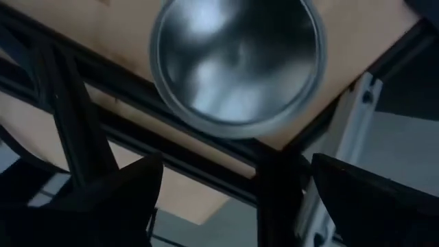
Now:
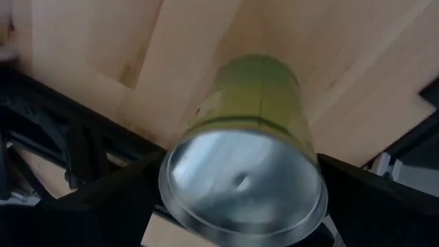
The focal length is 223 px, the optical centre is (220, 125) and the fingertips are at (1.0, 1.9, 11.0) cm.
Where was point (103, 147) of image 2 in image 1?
[78, 72]
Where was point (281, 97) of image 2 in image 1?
out of view
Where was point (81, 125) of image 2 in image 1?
[49, 44]
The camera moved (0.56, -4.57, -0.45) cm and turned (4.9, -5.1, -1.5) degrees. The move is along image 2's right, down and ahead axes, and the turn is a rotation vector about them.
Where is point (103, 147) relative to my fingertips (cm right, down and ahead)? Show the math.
In image 1: (78, 72)
Lens distortion: small
With the camera's turn undone = (78, 72) rotated by (-4.9, 5.1, 1.5) degrees = (108, 91)
Shift in y = 91 - 147 = -56 px
Pixels from centre = 91 - 125 = -34 px
Depth = (focal length * move down - pixels from centre * move ahead) / shift = (223 * (-4.57) - (-34) * (-0.45)) / (-56) = (-1019.11 - 15.3) / (-56) = -1034.41 / (-56) = 18.5 cm
Right of the camera = (x - centre x) * depth / focal length = (103 - 220) * 18.5 / 223 = -9.7 cm
Down from the camera = (y - centre y) * depth / focal length = (147 - 125) * 18.5 / 223 = 1.8 cm
Offset = (right, down, depth) - fingertips = (-9.7, 1.8, 18.5) - (1.0, 1.9, 11.0) = (-10.7, -0.1, 7.5) cm
Would closing now pinch that exact spot? no
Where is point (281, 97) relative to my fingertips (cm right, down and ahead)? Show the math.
In image 1: out of view, so can't triangulate
Depth: about 10.1 cm
Right of the camera = (x - centre x) * depth / focal length = (281 - 220) * 10.1 / 223 = 2.8 cm
Down from the camera = (y - centre y) * depth / focal length = (97 - 125) * 10.1 / 223 = -1.3 cm
Offset = (right, down, depth) - fingertips = (2.8, -1.3, 10.1) - (1.0, 1.9, 11.0) = (1.8, -3.2, -0.9) cm
Would closing now pinch that exact spot? no
